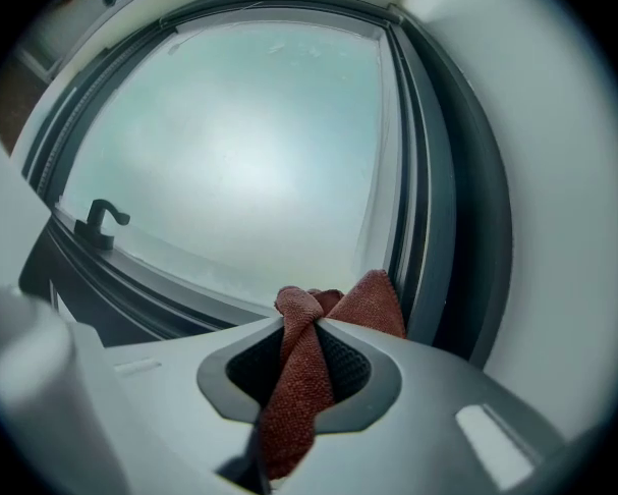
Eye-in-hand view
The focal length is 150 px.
1. Tell me the distance between point (351, 191) and point (289, 196).
A. 41 mm B. 74 mm
B.
2. Guess how far point (331, 127) is from the lens.
A. 364 mm B. 42 mm C. 87 mm D. 178 mm
D.
3. Please verify whether the lens is less than 300 mm from point (351, 191).
A. Yes B. No
A.
4. How far into the scene is point (220, 248), counting from the camera?
A. 37 mm B. 155 mm C. 76 mm
B.
